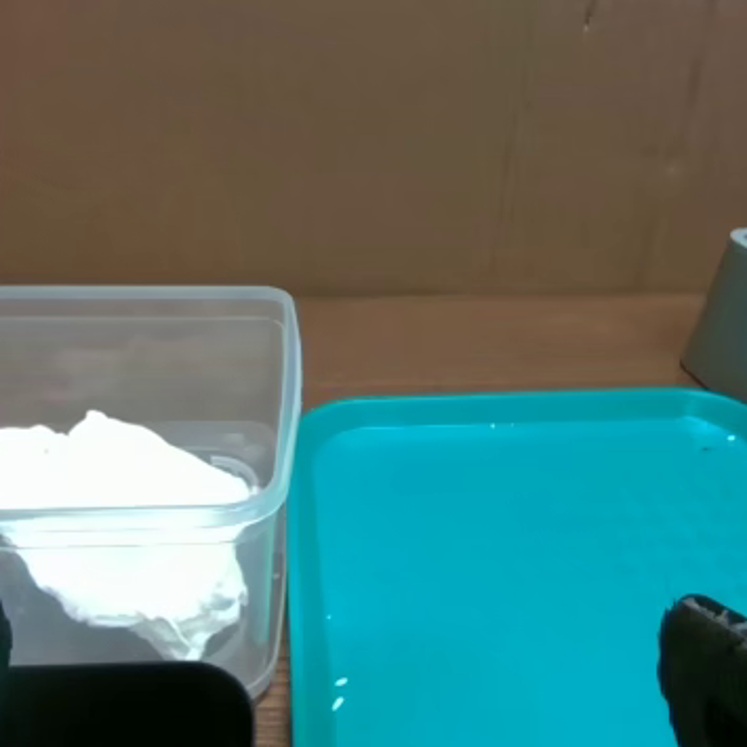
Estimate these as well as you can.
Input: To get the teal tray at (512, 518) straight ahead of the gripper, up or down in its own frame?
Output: down
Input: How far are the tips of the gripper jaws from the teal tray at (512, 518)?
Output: 28.6 centimeters
